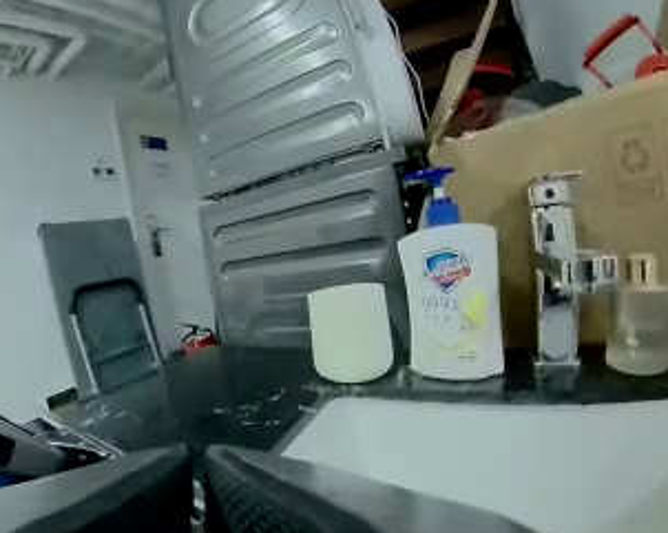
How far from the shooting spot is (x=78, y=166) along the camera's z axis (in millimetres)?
1801

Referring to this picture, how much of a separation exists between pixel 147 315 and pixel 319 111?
6.257ft

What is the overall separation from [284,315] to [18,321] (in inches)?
66.86

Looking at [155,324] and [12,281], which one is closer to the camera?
[12,281]

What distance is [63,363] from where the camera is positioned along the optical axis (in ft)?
5.003

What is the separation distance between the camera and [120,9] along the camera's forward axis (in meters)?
1.532

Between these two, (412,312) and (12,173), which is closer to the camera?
(412,312)

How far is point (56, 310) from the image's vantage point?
1.531 meters

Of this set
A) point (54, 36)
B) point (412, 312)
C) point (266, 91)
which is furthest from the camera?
point (54, 36)

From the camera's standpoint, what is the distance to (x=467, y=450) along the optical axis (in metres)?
0.272

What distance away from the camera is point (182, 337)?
2.531 metres

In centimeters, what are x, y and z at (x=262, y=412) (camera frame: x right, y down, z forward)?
(-6.4, 14.4, 31.2)

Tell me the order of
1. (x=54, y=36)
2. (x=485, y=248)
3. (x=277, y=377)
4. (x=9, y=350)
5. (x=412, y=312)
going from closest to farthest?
(x=485, y=248) → (x=412, y=312) → (x=277, y=377) → (x=9, y=350) → (x=54, y=36)

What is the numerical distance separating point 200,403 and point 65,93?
264.5 cm

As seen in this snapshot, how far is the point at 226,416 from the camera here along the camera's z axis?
304 millimetres

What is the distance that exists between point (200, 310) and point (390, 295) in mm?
2444

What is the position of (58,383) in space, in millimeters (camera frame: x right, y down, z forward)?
(-1603, 742, 1480)

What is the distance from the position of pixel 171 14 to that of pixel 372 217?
2.696 ft

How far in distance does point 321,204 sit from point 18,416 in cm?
202.6

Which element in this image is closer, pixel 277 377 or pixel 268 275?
pixel 277 377

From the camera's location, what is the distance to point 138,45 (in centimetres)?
204.3

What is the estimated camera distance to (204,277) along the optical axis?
2.886m

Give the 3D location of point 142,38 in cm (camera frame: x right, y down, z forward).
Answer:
(-128.4, -178.4, 196.9)
